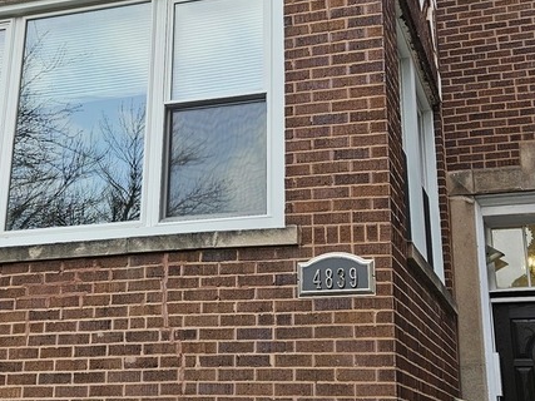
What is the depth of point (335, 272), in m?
4.607
